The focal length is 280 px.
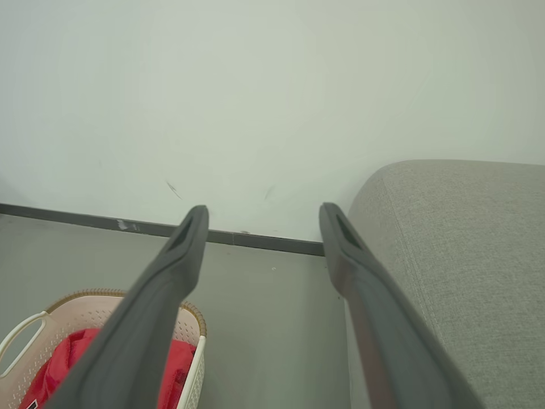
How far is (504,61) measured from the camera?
1.466 ft

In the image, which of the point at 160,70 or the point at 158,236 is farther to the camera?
the point at 158,236

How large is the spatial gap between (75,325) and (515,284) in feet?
2.07

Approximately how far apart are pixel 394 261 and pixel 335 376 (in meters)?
0.32

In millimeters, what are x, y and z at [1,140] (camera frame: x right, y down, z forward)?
(-771, -183, 719)

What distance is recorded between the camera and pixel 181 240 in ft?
0.29

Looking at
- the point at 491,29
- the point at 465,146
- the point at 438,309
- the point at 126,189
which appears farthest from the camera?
the point at 126,189

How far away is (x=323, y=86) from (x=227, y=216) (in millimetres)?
391

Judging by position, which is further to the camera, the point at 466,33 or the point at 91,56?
the point at 91,56

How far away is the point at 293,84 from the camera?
52.2 centimetres

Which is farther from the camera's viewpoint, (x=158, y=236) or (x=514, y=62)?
(x=158, y=236)

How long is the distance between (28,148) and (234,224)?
0.62 m

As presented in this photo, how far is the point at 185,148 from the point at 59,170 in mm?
419

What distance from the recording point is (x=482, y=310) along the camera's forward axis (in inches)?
9.57

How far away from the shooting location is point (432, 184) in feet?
1.30

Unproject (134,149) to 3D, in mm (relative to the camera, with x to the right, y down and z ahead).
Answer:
(-338, -136, 663)

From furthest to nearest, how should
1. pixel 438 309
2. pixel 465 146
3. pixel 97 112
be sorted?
1. pixel 97 112
2. pixel 465 146
3. pixel 438 309

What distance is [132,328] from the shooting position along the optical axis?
0.06 m

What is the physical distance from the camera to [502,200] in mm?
349

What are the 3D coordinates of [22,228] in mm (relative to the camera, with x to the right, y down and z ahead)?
(-803, 78, 829)

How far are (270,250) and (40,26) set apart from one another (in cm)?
73.6

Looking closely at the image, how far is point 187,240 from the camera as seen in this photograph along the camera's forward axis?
0.284 ft

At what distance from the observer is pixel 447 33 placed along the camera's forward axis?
17.31 inches
